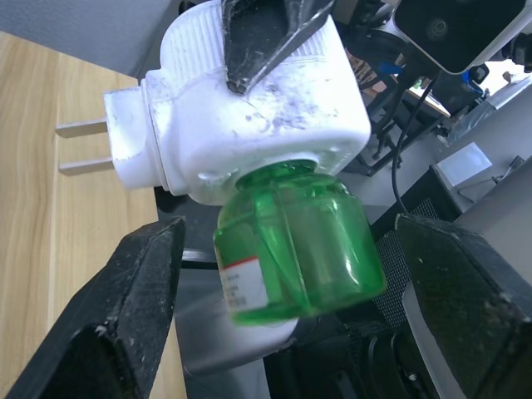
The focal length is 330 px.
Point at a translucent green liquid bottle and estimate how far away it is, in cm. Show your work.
Position in the image: (296, 253)
Endpoints: (267, 166), (313, 315)
Apparent size = √((313 - 267)² + (315 - 166)²) = 156 px
Actual size ≈ 4.0 cm
Depth = focal length · actual size / apparent size = 330 · 4.0 / 156 = 8.5 cm
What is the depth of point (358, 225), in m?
0.085
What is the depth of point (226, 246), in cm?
8.9
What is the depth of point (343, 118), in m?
0.083
